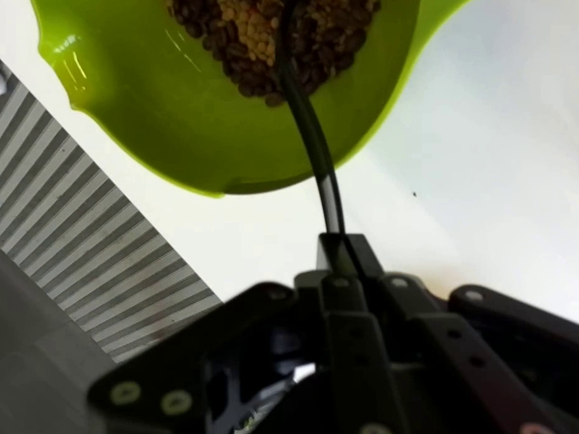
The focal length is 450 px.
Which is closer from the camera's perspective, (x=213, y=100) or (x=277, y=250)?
(x=213, y=100)

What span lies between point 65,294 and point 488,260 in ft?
7.080

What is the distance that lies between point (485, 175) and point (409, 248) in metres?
0.072

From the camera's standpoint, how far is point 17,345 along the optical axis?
2575 mm

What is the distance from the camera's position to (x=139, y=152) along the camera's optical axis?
250 mm

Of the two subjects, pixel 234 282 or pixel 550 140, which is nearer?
pixel 550 140

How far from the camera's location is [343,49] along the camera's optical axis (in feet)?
0.785

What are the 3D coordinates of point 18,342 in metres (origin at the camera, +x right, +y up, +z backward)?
(-1.569, -0.726, -2.543)

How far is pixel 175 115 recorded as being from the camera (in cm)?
27.4

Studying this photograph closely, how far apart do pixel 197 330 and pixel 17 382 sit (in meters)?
3.460

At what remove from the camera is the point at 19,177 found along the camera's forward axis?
1691 millimetres

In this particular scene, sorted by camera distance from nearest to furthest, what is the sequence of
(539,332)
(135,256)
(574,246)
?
(539,332), (574,246), (135,256)

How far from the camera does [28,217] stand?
5.983 ft

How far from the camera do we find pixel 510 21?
0.222 meters

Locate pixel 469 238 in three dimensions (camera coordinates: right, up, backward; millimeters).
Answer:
(114, -14, -295)

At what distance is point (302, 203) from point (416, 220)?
0.078m

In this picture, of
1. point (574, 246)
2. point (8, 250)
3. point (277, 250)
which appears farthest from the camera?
point (8, 250)

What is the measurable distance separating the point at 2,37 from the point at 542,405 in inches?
15.97

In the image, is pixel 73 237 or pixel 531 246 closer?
pixel 531 246

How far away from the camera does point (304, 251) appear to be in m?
0.349

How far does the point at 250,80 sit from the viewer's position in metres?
0.271

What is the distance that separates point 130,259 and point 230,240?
1.488 metres

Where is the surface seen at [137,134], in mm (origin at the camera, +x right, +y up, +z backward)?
(-87, 48, -257)
